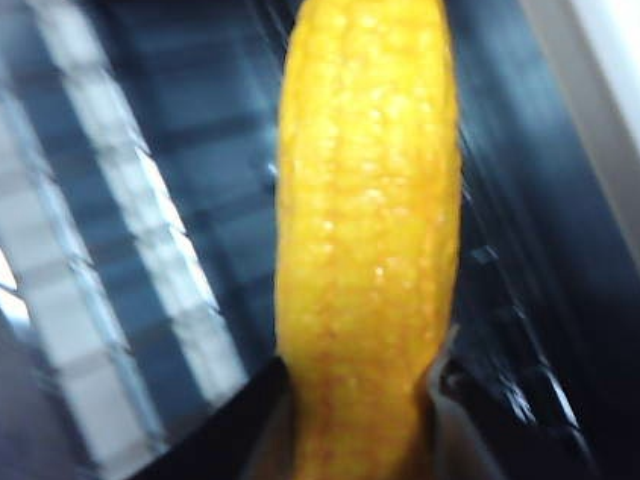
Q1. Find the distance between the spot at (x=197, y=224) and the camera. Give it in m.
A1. 0.26 m

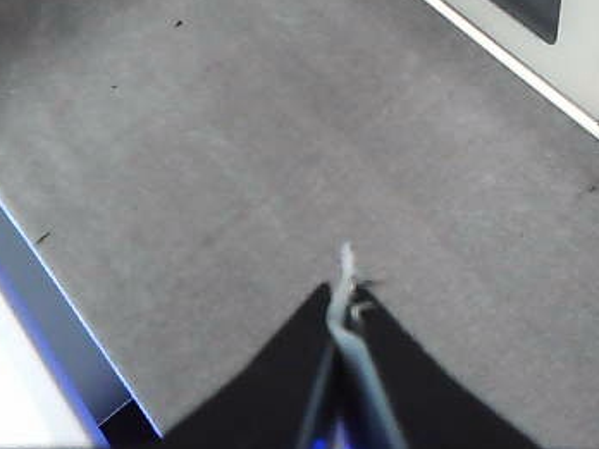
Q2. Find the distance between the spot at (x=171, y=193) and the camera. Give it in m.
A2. 0.46 m

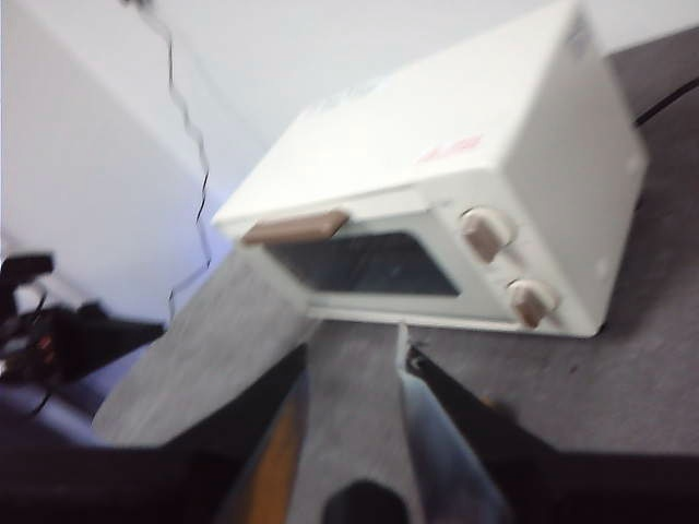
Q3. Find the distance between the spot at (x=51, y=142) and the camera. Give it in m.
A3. 1.20 m

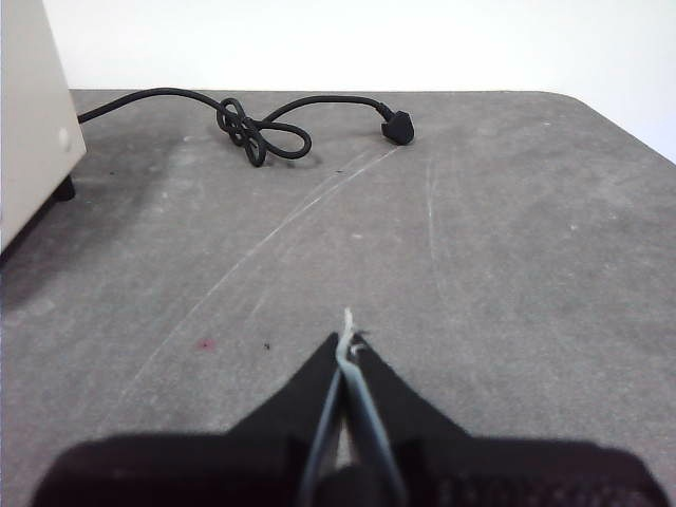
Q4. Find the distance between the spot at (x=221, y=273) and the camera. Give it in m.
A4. 0.34 m

